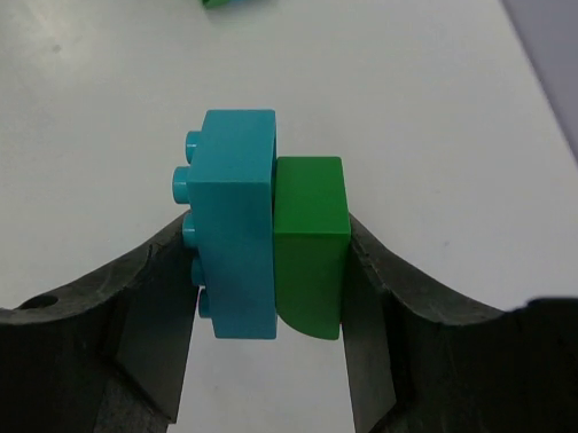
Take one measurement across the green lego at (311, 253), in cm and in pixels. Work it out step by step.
Real size ≈ 5.2 cm
Edge pixels: (311, 157), (311, 336)
Apparent size = 336 - 157 = 179 px
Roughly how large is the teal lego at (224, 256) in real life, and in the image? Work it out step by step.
Real size ≈ 6.7 cm
Edge pixels: (224, 110), (225, 337)
Apparent size = √((225 - 224)² + (337 - 110)²) = 227 px
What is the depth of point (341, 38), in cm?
38.4
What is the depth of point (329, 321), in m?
0.129
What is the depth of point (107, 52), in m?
0.310
